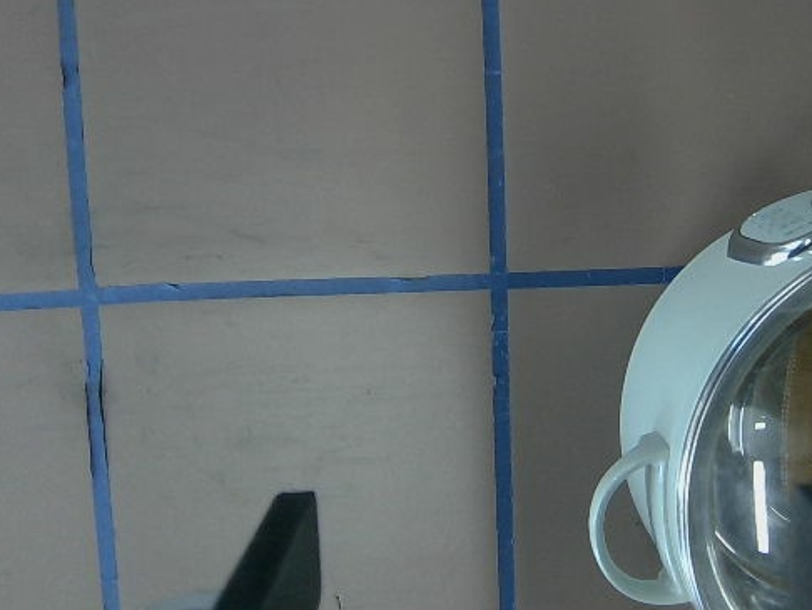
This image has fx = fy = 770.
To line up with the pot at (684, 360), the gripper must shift right.
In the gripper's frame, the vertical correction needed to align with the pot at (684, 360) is 2.3 centimeters down.
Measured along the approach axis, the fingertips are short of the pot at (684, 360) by 19.1 centimeters.
